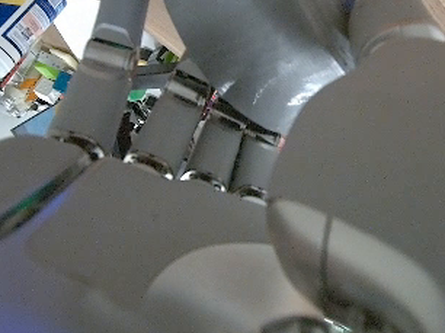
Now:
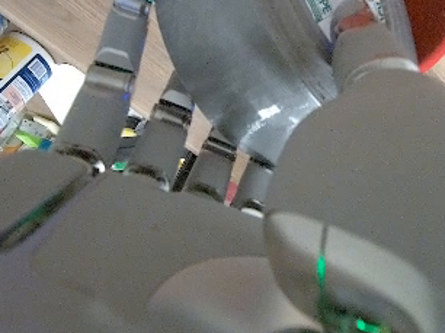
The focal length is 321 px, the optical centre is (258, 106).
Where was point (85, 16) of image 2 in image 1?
out of view
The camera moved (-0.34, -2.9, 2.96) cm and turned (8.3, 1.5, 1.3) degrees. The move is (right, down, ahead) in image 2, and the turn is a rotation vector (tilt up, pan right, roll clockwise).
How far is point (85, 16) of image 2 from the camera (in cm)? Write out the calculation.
In image 1: out of view, so can't triangulate
Estimated depth: about 31.0 cm
